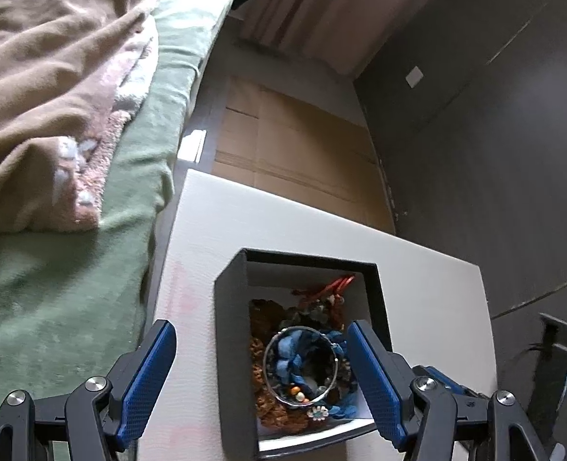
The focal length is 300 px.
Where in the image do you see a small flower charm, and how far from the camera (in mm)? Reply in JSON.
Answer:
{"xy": [317, 413], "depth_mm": 161}

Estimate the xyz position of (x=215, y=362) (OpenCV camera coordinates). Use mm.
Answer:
(-43, 86, 178)

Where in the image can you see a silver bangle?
(300, 367)

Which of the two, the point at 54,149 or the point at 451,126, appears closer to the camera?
the point at 54,149

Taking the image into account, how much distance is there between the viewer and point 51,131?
160mm

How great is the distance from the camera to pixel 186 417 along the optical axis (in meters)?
0.15

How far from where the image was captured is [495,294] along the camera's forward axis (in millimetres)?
633

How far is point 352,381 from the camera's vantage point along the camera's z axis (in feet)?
0.59

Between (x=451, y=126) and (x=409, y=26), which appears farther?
(x=409, y=26)

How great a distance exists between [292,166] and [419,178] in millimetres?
466

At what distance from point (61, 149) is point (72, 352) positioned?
0.444ft

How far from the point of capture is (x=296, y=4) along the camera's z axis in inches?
42.55

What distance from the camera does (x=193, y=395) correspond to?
0.525ft

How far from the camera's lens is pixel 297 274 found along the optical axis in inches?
7.87

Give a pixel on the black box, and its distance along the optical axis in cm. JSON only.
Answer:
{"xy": [230, 359], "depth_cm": 15.3}

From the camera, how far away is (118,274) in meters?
0.18

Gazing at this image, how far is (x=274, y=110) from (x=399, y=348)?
40.01 inches

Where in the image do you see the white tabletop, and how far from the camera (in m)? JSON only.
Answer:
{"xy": [189, 248], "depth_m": 0.208}

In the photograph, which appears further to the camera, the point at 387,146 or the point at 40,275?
the point at 387,146

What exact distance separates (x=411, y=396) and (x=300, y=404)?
4.11 inches

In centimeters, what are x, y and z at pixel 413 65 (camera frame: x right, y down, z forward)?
(58.8, -73.4, 109.7)
